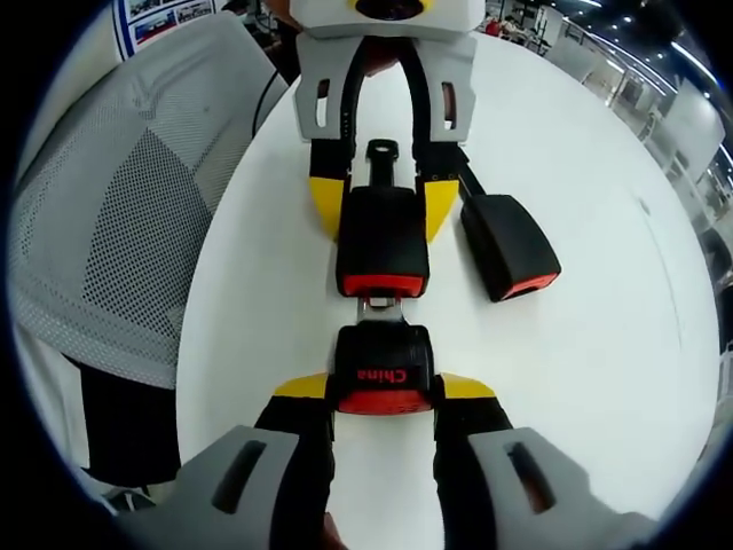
**hey which is further back, the spot at x=399, y=408 or the spot at x=284, y=201**
I think the spot at x=284, y=201.

**Looking at this photo, what's the depth of the spot at x=187, y=321?**
Close to 13.8 cm.

**How much more distant from the viewpoint is the spot at x=562, y=328 than the spot at x=196, y=400?**
by 2.6 cm

**How far away does the spot at x=227, y=360 sit from the point where this was shot?**
It's roughly 12.9 cm from the lens.

**What distance is the spot at x=470, y=299 from the camera at?**
Roughly 15.1 cm from the viewpoint.

